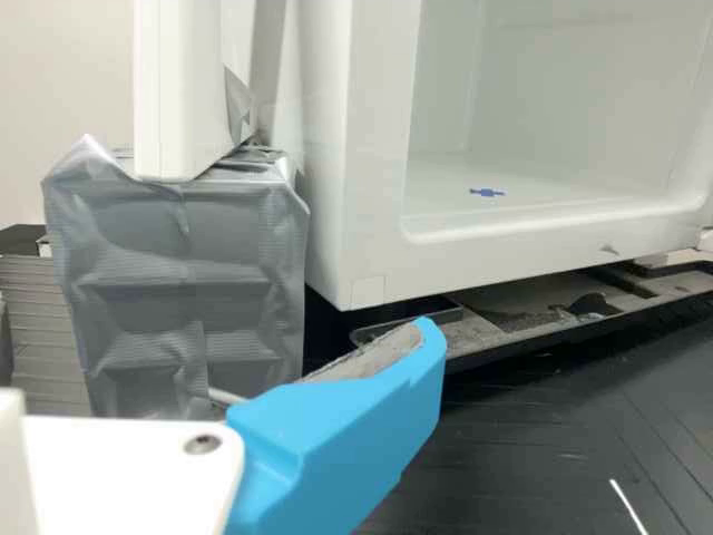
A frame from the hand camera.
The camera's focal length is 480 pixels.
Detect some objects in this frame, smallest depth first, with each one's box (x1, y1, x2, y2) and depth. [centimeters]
gray taped block: [42, 137, 309, 418]; 18.7 cm
white microwave: [155, 0, 713, 311]; 54.2 cm

